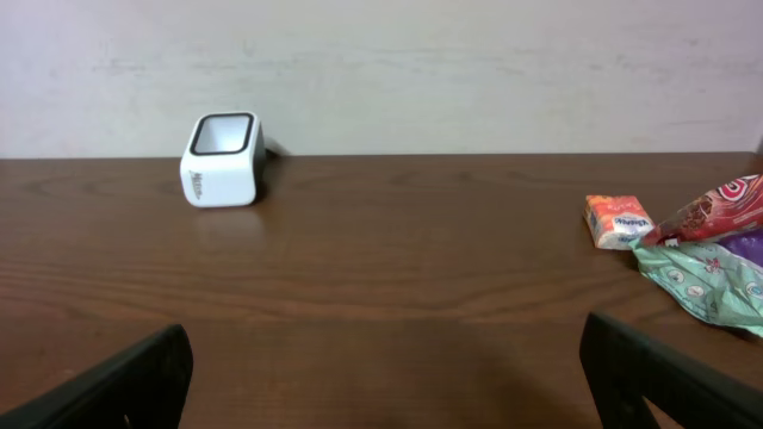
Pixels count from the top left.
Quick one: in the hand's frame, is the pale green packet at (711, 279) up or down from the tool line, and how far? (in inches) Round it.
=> The up/down move of the end effector in its own frame that lines it up with the pale green packet at (711, 279) is 4 inches down.
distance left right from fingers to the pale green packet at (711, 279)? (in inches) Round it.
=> The off-center distance of the pale green packet at (711, 279) from the gripper centerline is 11 inches to the right.
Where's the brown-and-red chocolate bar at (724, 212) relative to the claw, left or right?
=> Compared with the jaws, the brown-and-red chocolate bar at (724, 212) is off to the right.
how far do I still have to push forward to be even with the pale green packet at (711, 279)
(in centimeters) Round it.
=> To be level with the pale green packet at (711, 279), the gripper must still advance 19 centimeters.
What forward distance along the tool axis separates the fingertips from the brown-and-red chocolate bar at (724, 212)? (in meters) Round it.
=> The forward distance from the fingertips along the gripper's axis to the brown-and-red chocolate bar at (724, 212) is 0.22 meters.
